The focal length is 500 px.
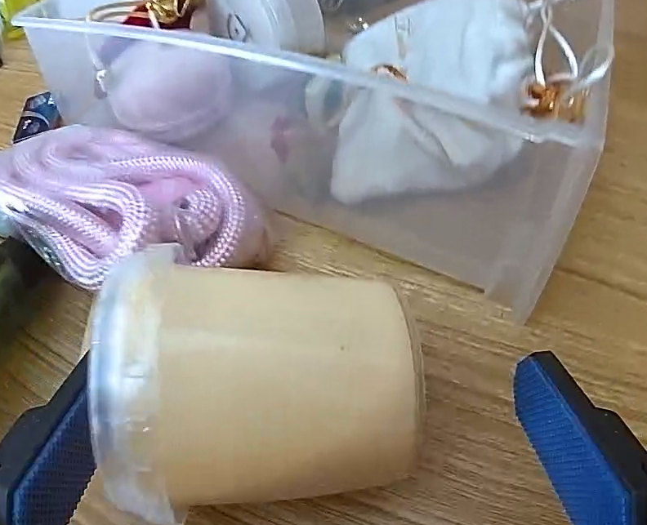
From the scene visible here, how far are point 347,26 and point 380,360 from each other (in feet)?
0.887

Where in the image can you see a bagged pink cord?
(131, 194)

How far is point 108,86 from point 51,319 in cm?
10.3

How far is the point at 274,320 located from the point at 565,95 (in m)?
0.124

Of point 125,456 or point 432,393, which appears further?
point 432,393

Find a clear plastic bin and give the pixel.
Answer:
[555,219]

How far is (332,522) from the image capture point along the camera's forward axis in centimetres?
12.8

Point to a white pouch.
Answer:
[436,78]

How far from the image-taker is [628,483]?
0.064m

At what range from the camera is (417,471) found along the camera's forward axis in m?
0.136

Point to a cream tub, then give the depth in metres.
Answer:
(261,390), 0.093 metres

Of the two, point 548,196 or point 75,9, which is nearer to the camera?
point 548,196

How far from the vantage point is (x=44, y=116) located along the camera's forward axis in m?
0.252

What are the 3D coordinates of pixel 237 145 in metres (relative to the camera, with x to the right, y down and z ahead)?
(-0.032, -0.043, 0.183)

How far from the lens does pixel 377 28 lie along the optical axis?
22.7cm

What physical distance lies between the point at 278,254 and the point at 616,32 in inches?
12.57

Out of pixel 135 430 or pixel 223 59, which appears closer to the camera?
pixel 135 430

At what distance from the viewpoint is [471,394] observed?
151 millimetres

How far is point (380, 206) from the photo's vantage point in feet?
0.549

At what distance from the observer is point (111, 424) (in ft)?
0.280

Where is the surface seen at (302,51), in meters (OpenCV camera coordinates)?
(-0.010, -0.101, 0.227)
